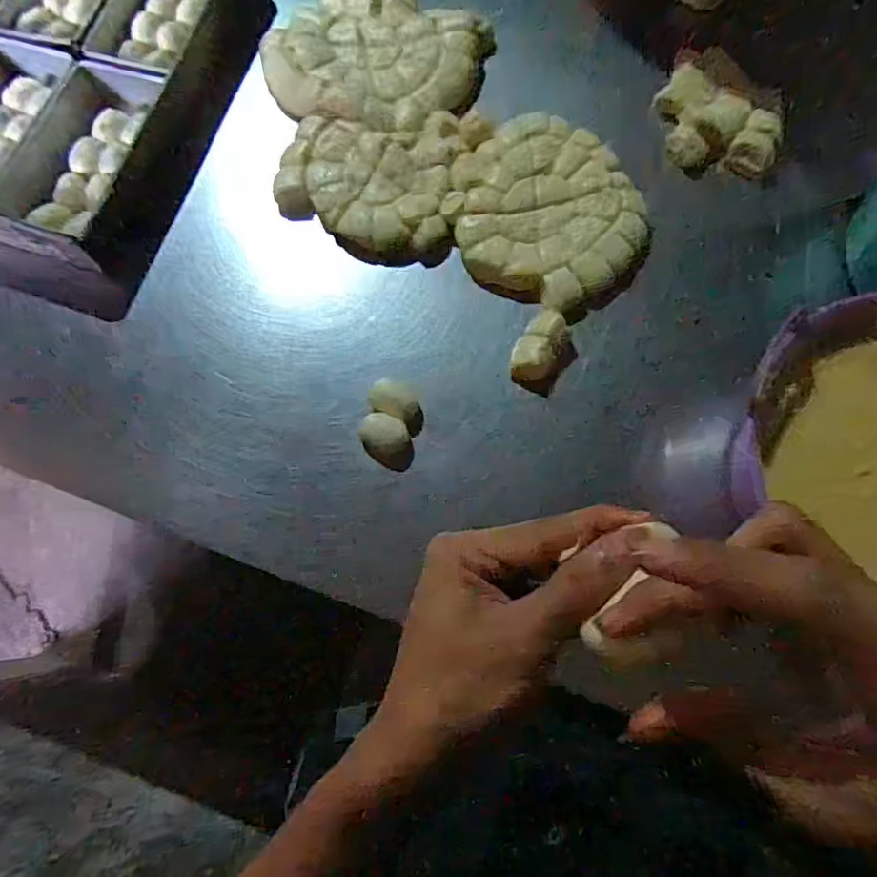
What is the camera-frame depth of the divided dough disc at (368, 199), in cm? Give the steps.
Opposite edges: (272, 187), (449, 187)
Physical size across the view ≈ 19.3 cm
Size in the image = 449 − 272 = 177 px
Focal length ≈ 560 px
Distance from the camera = focal length × physical size ÷ size in the image = 560 × 19.3 ÷ 177 = 61.1 cm
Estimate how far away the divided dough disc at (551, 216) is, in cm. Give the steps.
Opposite edges: (567, 121), (567, 319)
Physical size across the view ≈ 21.3 cm
Size in the image = 319 − 121 = 198 px
Distance from the camera = focal length × physical size ÷ size in the image = 560 × 21.3 ÷ 198 = 60.2 cm
